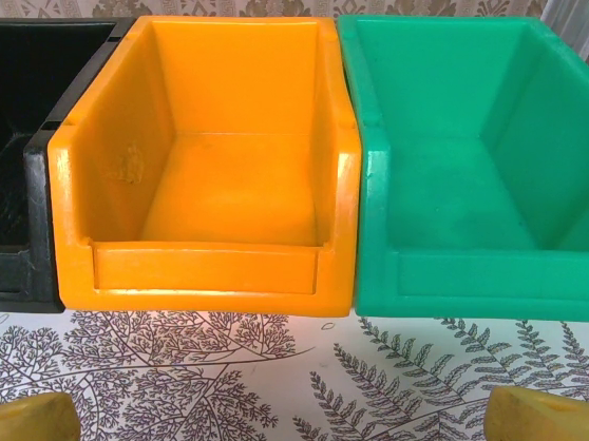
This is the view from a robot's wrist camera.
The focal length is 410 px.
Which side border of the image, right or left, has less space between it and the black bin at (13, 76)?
Left
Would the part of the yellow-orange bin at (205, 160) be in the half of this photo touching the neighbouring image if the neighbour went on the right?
No
